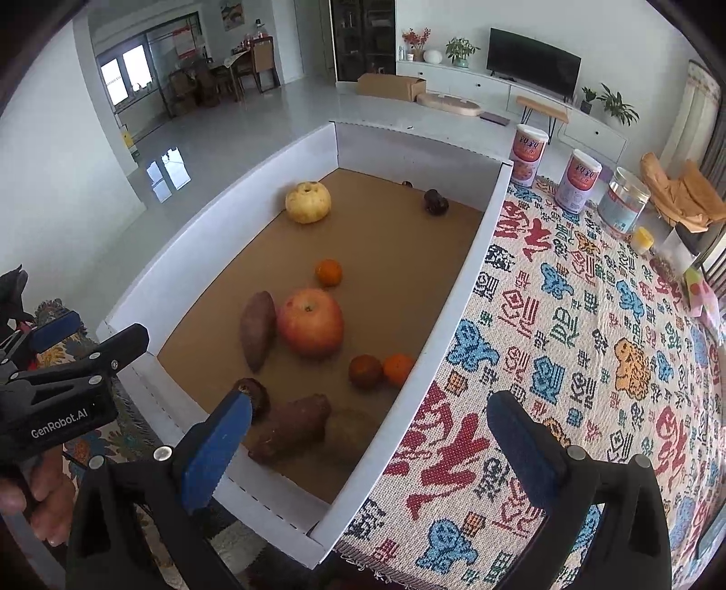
Check which of the red apple near <310, 322> and the white-walled cardboard box near <458, 291> is farther from the camera.
The red apple.
is the sweet potato near <258, 329> further away than 16 centimetres from cam
(yes/no)
Yes.
how far is it the white-walled cardboard box near <458, 291> to the yellow apple near <308, 201>
In centimeters, please.
25.0 centimetres.
Depth estimate for the surface at <494, 496>, please. In centimeters, please.
20.2 centimetres.
Which is at less depth: the brown kiwi-like fruit near <349, 434> or the small orange near <328, 272>?
The brown kiwi-like fruit.
How far off is the brown kiwi-like fruit near <349, 434> from the red apple near <310, 322>, in centimeters?
10.3 centimetres.
For this image, determine the depth of the yellow apple near <308, 201>. In centimeters, please.
35.5 centimetres.
Relative to the camera, is the surface at <165, 236> nearer than the patterned cloth near <590, 345>? (yes/no)
No.
